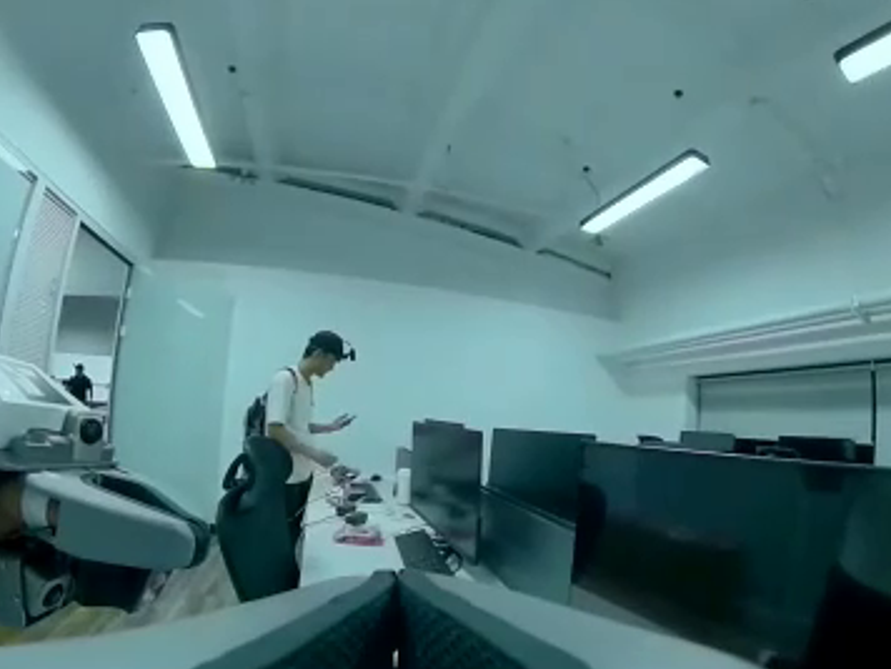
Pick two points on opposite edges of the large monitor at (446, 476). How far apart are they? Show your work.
Physical span ≈ 36.9 cm
Opposite edges: (444, 536), (448, 423)
Span in pixels = √((448 − 444)² + (536 − 423)²) = 113 px
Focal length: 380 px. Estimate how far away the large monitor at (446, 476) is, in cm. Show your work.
Distance = focal length × physical span / span in pixels = 380 × 36.9 / 113 = 124.1 cm
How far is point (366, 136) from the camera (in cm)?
295.9
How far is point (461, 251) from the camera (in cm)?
386.1
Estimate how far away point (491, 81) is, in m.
2.19
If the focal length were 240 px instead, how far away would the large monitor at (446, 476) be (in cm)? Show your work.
Distance = focal length × physical span / span in pixels = 240 × 36.9 / 113 = 78.4 cm
